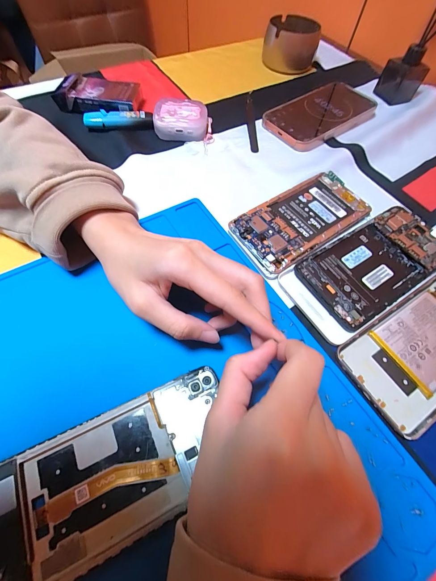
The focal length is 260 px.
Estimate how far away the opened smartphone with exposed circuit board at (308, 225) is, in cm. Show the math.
Edges: (247, 252), (347, 188)
Actual size ≈ 11.9 cm
Apparent size = √((347 - 247)² + (252 - 188)²) = 119 px
Depth = focal length × actual size / apparent size = 260 × 11.9 / 119 = 26.0 cm
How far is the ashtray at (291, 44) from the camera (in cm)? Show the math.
Edges: (291, 14), (291, 75)
Actual size ≈ 10.1 cm
Apparent size = 75 - 14 = 61 px
Depth = focal length × actual size / apparent size = 260 × 10.1 / 61 = 43.0 cm
